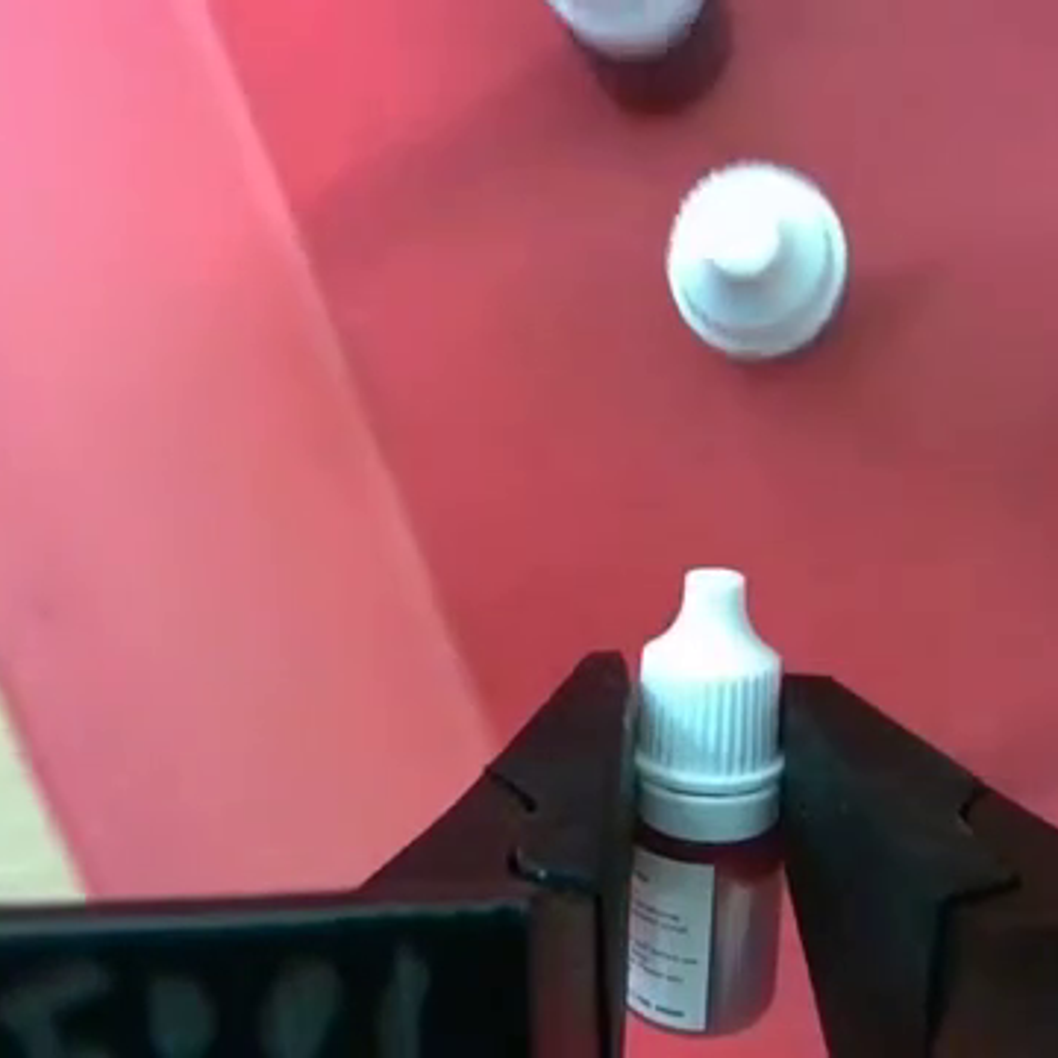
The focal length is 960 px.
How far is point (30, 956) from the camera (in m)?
0.036
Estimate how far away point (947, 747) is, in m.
0.133
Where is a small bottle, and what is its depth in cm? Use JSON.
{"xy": [674, 48], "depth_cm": 12.3}
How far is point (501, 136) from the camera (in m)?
0.129
